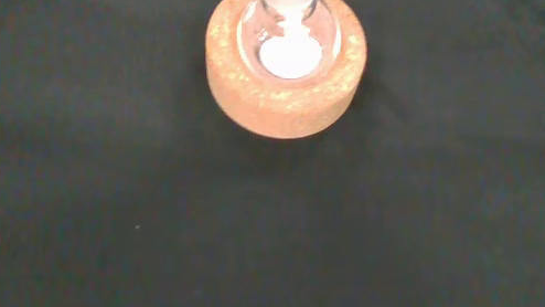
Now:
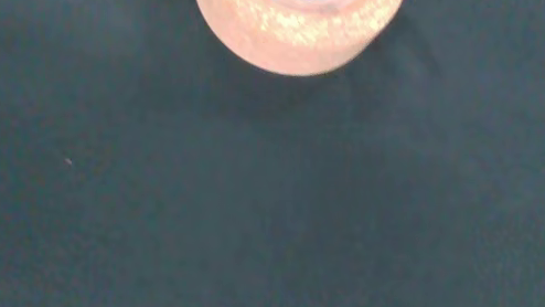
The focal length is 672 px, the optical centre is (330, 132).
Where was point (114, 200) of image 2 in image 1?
[171, 251]
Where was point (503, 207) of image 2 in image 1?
[481, 214]
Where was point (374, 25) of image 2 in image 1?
[345, 88]
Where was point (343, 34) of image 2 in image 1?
[322, 99]
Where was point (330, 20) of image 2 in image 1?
[311, 90]
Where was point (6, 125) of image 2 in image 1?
[87, 208]
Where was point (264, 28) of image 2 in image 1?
[262, 104]
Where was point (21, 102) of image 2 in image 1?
[96, 190]
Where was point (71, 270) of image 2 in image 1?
out of view
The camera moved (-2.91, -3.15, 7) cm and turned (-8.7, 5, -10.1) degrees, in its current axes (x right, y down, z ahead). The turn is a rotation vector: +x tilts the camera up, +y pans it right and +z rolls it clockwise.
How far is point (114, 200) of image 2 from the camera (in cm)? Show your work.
Match in image 1: (171, 251)
Lens distortion: small
Corrected for the turn = (171, 251) rotated by (8.7, -5, 10.1) degrees = (100, 115)
Parallax in y = 115 − 200 = -85 px
Pixels from centre = 115 − 132 = -17 px
Depth = (focal length × move down − pixels from centre × move ahead) ÷ parallax = (672 × (-3.15) − (-17) × 7) ÷ (-85) = (-2116.8 − (-119)) ÷ (-85) = -1997.8 ÷ (-85) = 23.5 cm
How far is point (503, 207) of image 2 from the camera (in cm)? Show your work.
Match in image 1: (481, 214)
Lens distortion: small
Corrected for the turn = (481, 214) rotated by (8.7, -5, 10.1) degrees = (412, 131)
Parallax in x = 412 − 503 = -91 px
Pixels from centre = 412 − 330 = 82 px
Depth = (focal length × move right − pixels from centre × move ahead) ÷ parallax = (672 × (-2.91) − 82 × 7) ÷ (-91) = (-1955.52 − 574) ÷ (-91) = -2529.52 ÷ (-91) = 27.8 cm
